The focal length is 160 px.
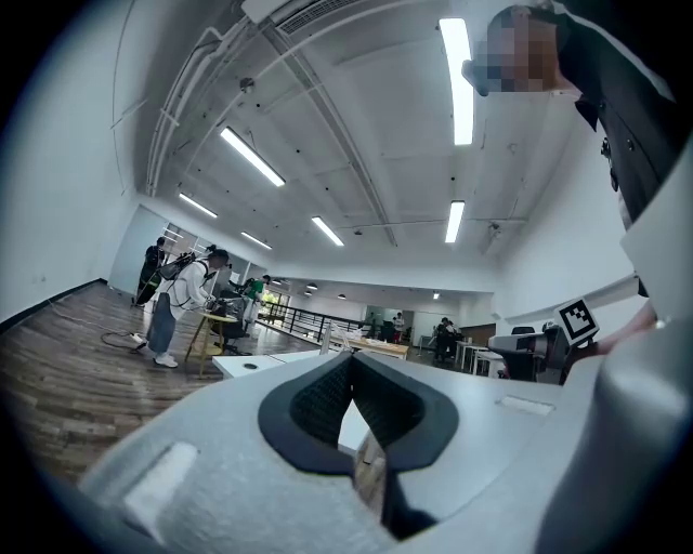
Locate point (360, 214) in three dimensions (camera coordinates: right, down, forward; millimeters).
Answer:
(319, -1481, 4051)

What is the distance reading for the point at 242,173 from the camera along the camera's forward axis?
10.468 feet

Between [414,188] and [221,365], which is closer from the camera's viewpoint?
[221,365]

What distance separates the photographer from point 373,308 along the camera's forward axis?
5.652 meters

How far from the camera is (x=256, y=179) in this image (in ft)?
11.006

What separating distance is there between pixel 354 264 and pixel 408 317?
2.598 meters

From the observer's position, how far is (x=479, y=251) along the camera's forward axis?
366.0 cm

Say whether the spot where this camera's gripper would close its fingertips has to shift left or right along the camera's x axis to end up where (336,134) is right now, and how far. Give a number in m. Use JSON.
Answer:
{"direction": "left", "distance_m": 0.173}

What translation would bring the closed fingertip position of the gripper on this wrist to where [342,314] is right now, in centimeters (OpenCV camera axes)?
(-17.2, 135.8, 523.8)

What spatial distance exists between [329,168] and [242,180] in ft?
8.051

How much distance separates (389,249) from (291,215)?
10.393 ft

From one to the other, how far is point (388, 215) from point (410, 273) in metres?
1.740

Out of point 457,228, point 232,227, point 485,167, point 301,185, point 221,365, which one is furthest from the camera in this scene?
point 232,227

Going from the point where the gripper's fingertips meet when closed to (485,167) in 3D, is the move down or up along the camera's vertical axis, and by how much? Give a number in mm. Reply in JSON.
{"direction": "up", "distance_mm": 1627}

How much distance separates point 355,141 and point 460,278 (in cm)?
387.0

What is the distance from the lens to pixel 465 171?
1.975 meters

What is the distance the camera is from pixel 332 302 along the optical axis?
18.763 ft

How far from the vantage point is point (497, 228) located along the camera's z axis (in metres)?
2.238

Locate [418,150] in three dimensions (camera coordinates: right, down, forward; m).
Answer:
(1.046, -1.797, 1.971)

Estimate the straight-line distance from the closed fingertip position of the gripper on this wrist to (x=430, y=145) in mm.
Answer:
2784

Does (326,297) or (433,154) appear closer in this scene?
(433,154)

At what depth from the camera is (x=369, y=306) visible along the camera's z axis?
5691 millimetres

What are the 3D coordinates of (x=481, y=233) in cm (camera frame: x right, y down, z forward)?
(311.6, -91.4, 312.9)

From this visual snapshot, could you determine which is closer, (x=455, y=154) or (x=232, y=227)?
(x=455, y=154)

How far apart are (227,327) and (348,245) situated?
14.043 ft

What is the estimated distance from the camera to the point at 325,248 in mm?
5900

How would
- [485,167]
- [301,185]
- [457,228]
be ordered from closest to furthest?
[485,167], [457,228], [301,185]
